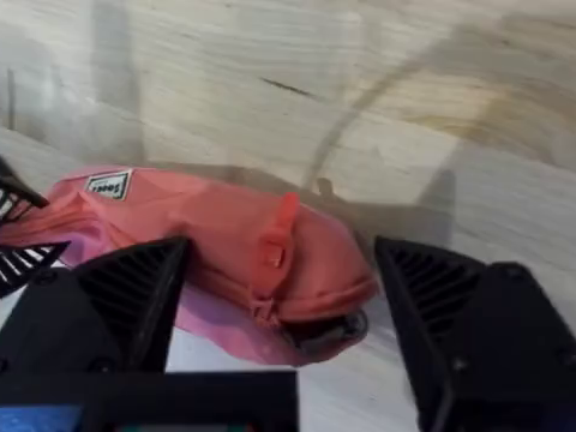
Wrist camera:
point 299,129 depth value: 0.252 metres
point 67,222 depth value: 0.231 metres
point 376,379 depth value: 0.273 metres
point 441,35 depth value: 0.216 metres
